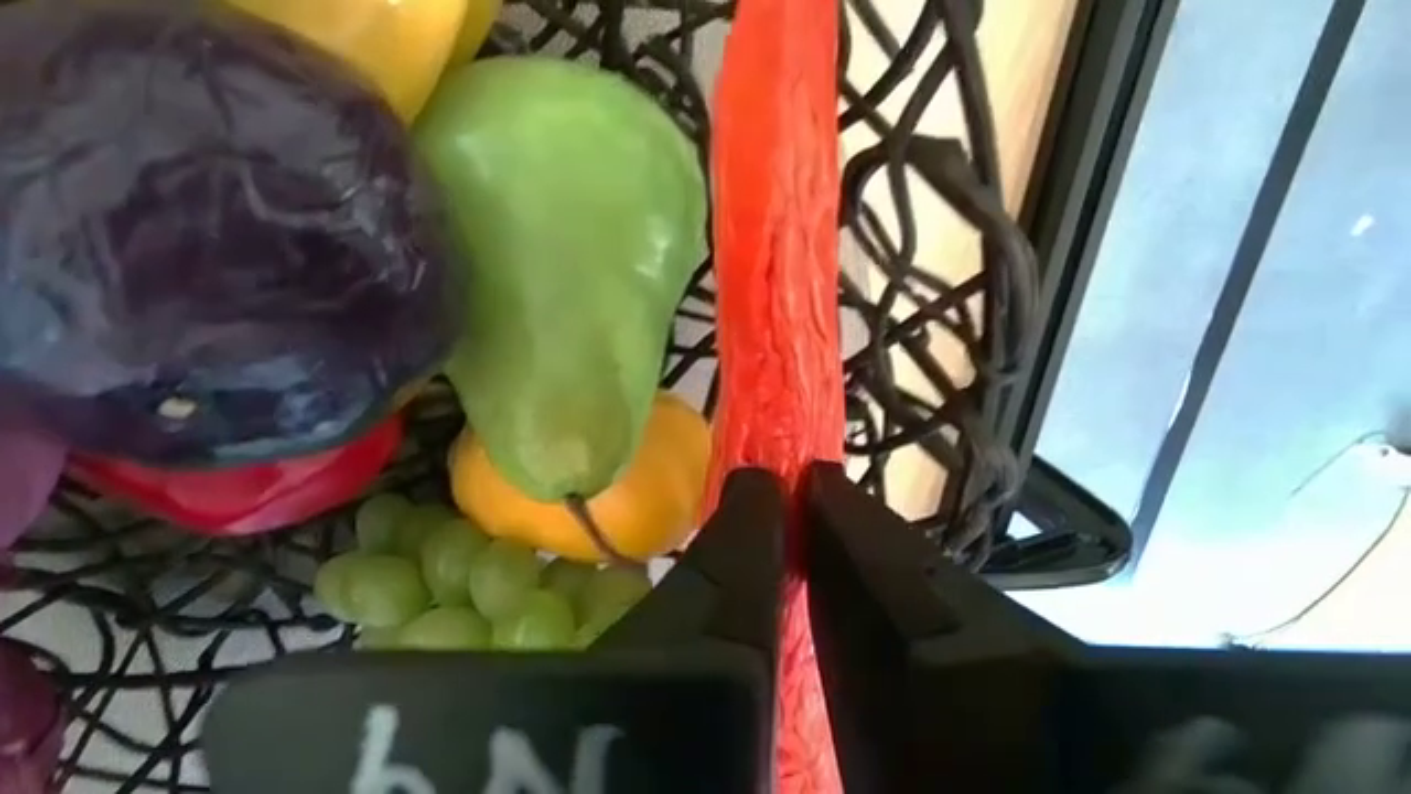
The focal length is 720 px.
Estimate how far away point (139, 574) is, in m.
0.19
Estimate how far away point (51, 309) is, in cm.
8.2
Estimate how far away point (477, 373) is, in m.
0.13
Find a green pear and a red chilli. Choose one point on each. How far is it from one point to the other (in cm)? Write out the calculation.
Green pear: pixel (563, 265), depth: about 12.5 cm
Red chilli: pixel (783, 451), depth: about 10.4 cm
Gap across the image: about 4.7 cm
Depth gap = 12.5 - 10.4 = 2.1 cm
Distance = sqrt(gap across the image^2 + depth gap^2) = sqrt(4.7^2 + 2.1^2) = 5.1 cm
